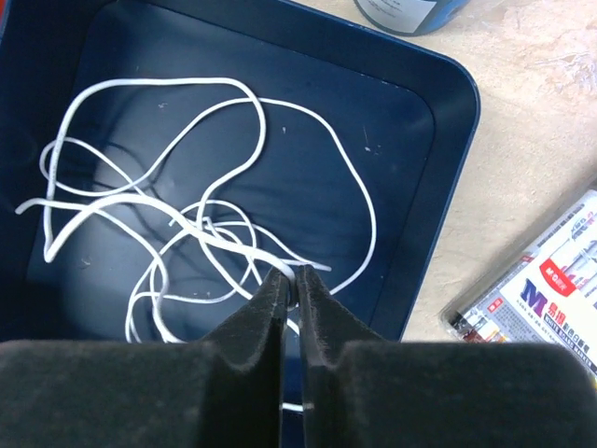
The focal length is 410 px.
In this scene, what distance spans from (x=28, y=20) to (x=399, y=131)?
169 mm

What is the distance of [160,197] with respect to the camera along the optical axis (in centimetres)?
21.0

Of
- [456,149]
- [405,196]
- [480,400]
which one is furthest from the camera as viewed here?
[405,196]

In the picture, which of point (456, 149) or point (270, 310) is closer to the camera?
point (270, 310)

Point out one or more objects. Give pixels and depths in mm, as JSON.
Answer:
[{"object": "dark blue tray", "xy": [447, 103], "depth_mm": 180}]

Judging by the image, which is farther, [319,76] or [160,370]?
[319,76]

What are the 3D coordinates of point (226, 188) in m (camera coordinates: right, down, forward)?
(-0.038, -0.019, 0.211)

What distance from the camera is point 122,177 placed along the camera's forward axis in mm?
209

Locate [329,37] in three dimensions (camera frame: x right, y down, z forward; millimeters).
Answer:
(13, -77, 168)

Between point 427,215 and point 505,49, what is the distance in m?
0.104

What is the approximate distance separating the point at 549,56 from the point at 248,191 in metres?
0.170

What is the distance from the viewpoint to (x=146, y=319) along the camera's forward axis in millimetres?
217

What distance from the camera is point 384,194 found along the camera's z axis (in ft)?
0.694

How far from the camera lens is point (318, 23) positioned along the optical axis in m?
0.157

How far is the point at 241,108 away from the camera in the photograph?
0.207 metres

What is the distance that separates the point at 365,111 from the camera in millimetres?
207

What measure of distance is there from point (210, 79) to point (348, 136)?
0.075 meters

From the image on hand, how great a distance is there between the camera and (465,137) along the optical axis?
15.6 centimetres
